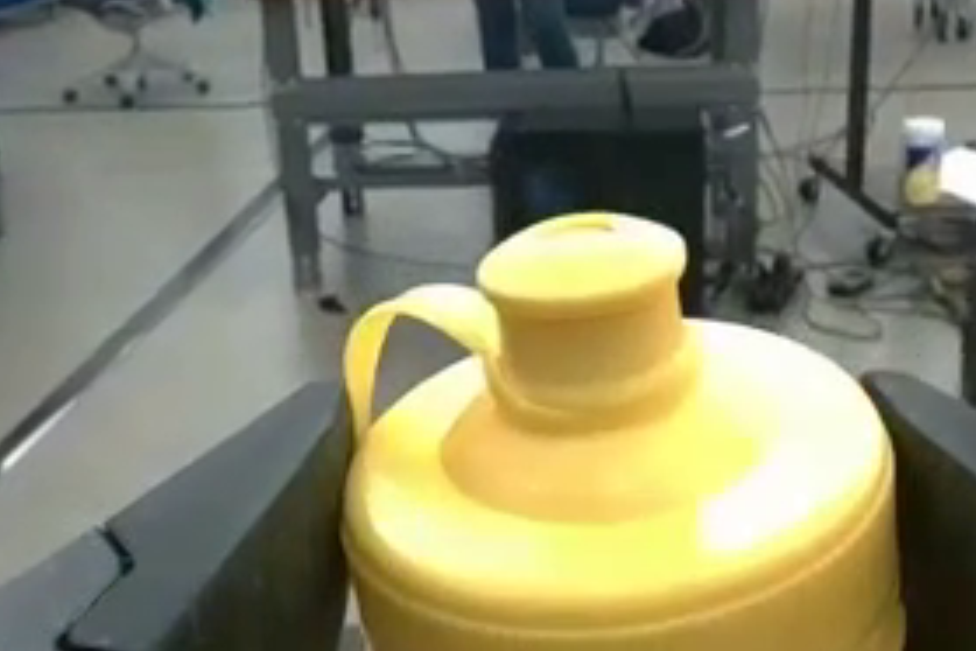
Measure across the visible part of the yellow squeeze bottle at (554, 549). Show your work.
Actual size: about 4.2 cm
Opposite edges: (348, 549), (897, 549)
Size in pixels = 897 - 348 = 549 px
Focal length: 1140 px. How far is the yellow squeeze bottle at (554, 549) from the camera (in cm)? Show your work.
Depth = focal length * actual size / size in pixels = 1140 * 4.2 / 549 = 8.7 cm
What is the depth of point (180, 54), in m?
5.030
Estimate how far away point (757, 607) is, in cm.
7.8
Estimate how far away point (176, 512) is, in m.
0.077
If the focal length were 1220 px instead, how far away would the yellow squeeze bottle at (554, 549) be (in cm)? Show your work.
Depth = focal length * actual size / size in pixels = 1220 * 4.2 / 549 = 9.3 cm
